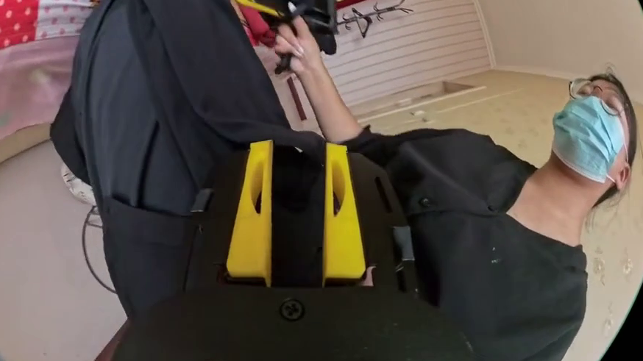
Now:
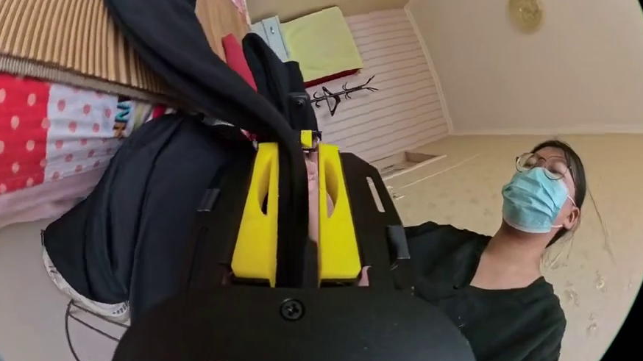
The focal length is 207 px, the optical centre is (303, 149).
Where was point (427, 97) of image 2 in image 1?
[467, 24]
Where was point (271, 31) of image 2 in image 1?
out of view
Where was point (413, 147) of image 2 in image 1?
[451, 77]
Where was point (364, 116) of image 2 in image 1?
[398, 40]
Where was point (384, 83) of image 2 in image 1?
[420, 5]
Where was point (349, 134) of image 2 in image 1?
[383, 60]
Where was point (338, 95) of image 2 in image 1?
[369, 16]
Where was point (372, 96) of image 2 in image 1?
[407, 19]
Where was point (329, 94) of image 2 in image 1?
[359, 15]
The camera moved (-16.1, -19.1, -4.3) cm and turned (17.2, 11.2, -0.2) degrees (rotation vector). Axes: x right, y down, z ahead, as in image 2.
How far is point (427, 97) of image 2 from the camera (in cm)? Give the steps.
In image 1: (467, 24)
Lens distortion: too large to triangulate
Estimated depth ≈ 323.0 cm
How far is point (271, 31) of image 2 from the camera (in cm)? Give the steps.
In image 1: out of view, so can't triangulate
Estimated depth ≈ 264.2 cm
